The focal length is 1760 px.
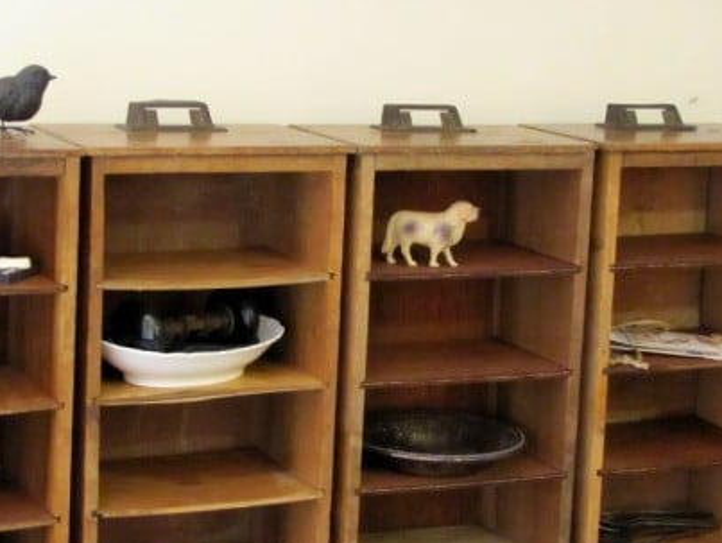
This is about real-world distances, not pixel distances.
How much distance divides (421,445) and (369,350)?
265mm

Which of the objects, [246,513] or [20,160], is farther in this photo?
[246,513]

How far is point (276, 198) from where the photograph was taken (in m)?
3.75

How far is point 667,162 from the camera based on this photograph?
376cm

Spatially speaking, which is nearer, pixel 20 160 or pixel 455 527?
pixel 20 160

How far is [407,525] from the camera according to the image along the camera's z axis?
4.09m

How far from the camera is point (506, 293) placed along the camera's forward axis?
4.03 m

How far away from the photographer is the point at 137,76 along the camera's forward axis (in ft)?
12.1

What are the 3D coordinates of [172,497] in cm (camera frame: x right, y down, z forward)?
(-38, 45, 352)

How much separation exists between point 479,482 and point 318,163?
0.78 meters

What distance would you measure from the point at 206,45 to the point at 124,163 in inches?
21.9

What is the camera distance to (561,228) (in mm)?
3796

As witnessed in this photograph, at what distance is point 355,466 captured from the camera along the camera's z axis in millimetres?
3605

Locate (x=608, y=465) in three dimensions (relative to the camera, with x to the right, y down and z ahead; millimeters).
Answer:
(542, 424, 3880)

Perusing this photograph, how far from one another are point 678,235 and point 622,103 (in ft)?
1.13

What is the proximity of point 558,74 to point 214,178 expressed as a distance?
895 mm

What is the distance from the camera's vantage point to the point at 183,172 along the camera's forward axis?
11.3 feet

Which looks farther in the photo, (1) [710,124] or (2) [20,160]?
(1) [710,124]

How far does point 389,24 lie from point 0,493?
4.40ft

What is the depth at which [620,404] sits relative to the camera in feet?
13.8

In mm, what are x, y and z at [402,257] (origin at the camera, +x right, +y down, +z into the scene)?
(87, -30, 3751)
